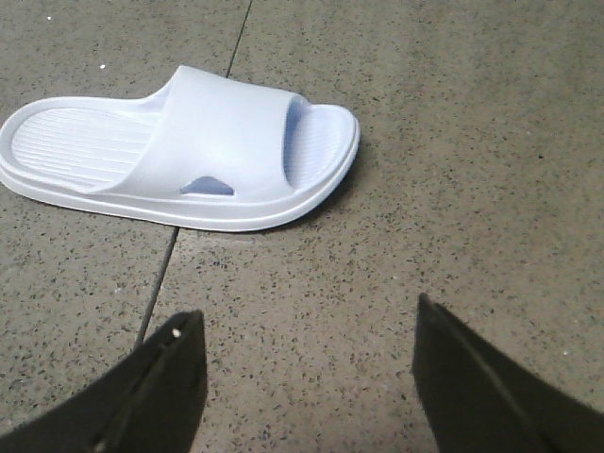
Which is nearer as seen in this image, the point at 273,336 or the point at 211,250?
the point at 273,336

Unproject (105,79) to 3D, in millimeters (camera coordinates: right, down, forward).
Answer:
(-163, -114, 394)

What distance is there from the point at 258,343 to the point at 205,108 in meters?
0.143

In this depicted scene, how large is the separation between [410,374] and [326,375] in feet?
0.138

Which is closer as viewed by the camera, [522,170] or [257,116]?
[257,116]

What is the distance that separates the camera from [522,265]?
272 mm

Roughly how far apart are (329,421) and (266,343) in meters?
0.050

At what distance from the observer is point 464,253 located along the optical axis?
10.96 inches

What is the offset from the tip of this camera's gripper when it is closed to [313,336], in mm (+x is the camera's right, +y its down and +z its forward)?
(5, 33, 132)

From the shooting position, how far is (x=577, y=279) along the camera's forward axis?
26.5 cm

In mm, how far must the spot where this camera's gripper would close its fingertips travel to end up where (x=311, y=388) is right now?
127

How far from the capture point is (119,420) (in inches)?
2.75

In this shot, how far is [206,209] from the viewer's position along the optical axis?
28.2cm

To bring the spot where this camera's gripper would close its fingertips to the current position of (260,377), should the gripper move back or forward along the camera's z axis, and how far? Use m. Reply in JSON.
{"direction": "forward", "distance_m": 0.119}

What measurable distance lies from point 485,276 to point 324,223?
10.0 centimetres

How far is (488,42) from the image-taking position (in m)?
0.414

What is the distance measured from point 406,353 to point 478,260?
7.5cm

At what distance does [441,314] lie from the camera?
0.105 meters

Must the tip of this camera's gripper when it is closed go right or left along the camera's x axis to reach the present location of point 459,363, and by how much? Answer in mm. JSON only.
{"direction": "right", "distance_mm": 27}

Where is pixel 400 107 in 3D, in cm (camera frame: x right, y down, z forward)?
(7.9, -8.5, 36.4)

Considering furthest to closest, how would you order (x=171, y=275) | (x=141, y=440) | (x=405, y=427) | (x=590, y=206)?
(x=590, y=206) → (x=171, y=275) → (x=405, y=427) → (x=141, y=440)

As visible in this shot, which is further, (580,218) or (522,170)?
(522,170)

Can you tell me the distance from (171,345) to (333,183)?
0.671ft

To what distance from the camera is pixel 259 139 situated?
282mm

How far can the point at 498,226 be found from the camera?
29.0 centimetres

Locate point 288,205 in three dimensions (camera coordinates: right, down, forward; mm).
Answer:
(-7, -6, 280)

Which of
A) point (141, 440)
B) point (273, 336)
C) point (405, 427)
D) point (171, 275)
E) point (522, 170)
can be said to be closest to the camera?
point (141, 440)
